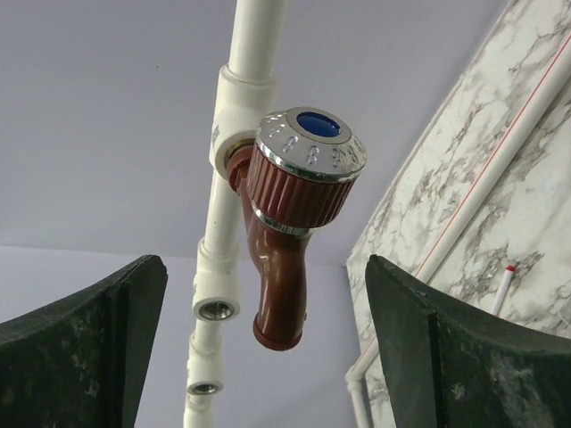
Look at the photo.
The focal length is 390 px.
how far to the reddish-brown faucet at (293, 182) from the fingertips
Something like 1.7 in.

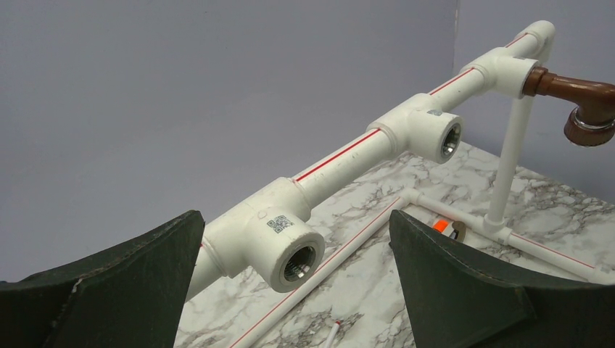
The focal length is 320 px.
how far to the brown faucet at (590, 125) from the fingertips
Something like 11.7 in.

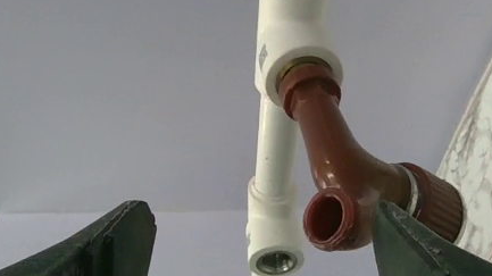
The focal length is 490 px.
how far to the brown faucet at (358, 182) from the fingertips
Something like 1.4 in.

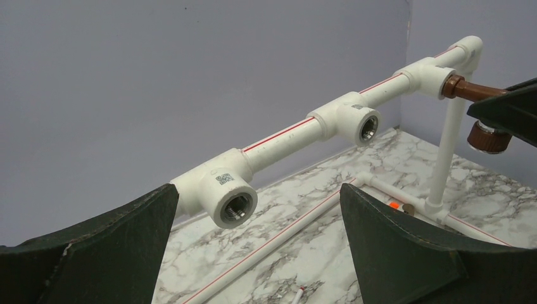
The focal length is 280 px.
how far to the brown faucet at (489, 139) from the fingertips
Something like 11.6 in.

